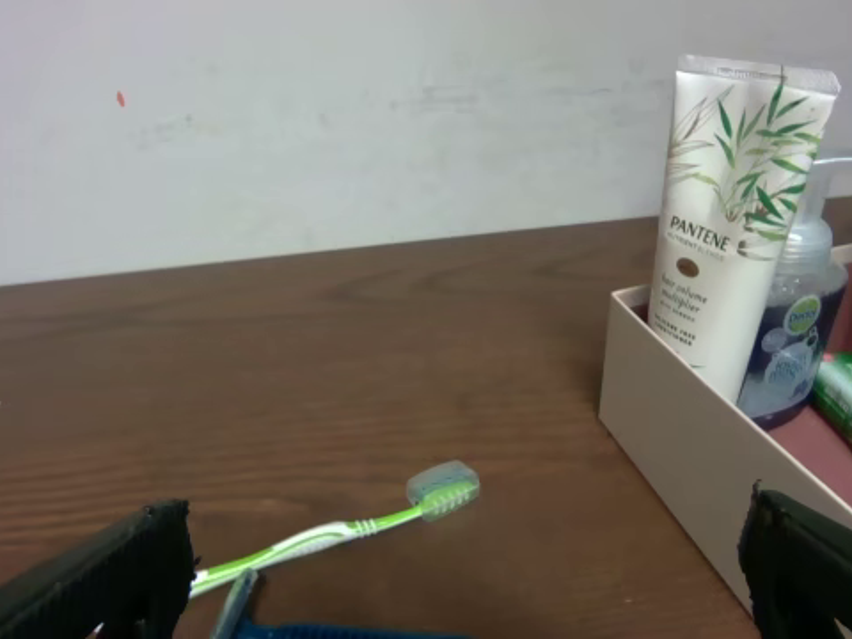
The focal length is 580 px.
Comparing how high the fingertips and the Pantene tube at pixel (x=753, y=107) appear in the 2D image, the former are lower.
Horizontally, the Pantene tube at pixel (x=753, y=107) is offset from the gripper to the right.
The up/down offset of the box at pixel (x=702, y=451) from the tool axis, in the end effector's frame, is 3.9 in down.
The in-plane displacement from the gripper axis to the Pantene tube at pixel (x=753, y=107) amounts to 5.0 in right and 1.8 in up.
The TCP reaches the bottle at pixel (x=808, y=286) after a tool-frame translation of 7.3 in right, 1.7 in down and 8.2 in forward.
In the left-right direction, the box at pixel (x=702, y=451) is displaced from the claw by 4.5 in right.
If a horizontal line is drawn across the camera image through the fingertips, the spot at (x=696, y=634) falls below it.
